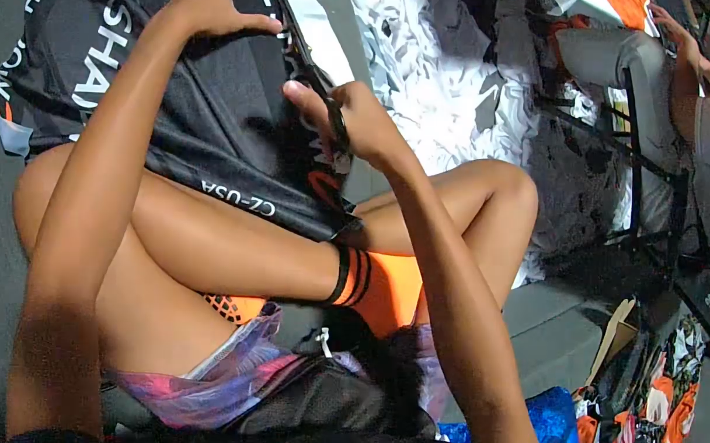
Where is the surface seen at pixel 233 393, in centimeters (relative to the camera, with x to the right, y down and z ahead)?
(-12.4, 18.1, 33.1)

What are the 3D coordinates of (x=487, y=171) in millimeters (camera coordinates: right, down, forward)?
(186, -72, 474)

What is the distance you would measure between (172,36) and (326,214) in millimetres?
247

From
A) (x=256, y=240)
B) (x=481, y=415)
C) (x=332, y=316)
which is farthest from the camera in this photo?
(x=332, y=316)

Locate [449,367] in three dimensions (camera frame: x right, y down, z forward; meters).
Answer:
(0.093, 0.131, 0.307)

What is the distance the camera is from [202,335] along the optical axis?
337mm

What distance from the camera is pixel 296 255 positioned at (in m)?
0.379

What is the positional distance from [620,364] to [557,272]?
0.431m

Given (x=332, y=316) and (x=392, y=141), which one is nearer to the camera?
(x=392, y=141)

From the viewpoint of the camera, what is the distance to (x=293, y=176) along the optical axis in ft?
1.293

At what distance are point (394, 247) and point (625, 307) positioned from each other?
0.724 meters

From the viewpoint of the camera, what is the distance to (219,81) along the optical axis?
0.347 m

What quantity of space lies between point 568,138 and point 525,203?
832mm

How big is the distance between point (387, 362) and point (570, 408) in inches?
18.59

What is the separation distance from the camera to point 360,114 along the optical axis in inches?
12.80

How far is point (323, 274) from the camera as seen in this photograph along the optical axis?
0.387 metres

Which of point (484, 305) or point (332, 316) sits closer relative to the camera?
point (484, 305)

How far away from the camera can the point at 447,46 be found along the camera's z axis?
83.6cm

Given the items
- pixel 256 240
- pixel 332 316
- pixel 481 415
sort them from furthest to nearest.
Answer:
pixel 332 316
pixel 256 240
pixel 481 415

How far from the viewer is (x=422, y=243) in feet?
1.058

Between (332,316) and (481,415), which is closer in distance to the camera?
(481,415)

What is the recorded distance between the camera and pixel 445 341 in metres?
0.310

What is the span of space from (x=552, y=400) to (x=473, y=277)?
0.499m
